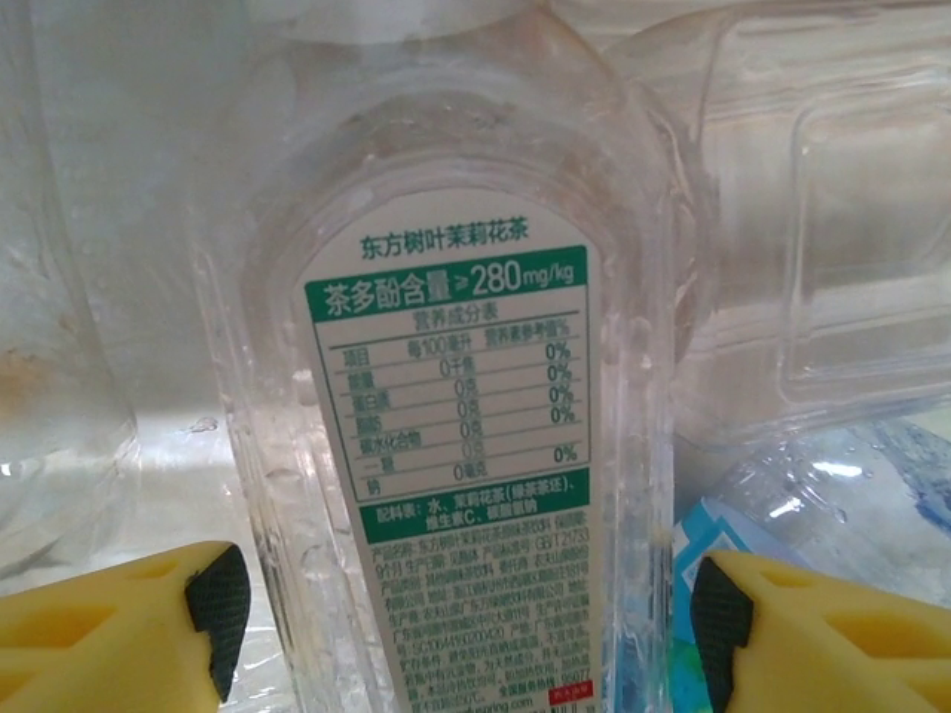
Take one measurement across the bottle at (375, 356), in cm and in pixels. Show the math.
Actual size: about 9.8 cm
Edges: (216, 356), (672, 356)
Size in the image = 672 - 216 = 456 px
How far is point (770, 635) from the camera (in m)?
0.07
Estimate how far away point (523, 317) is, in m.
0.06
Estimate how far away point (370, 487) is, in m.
0.07
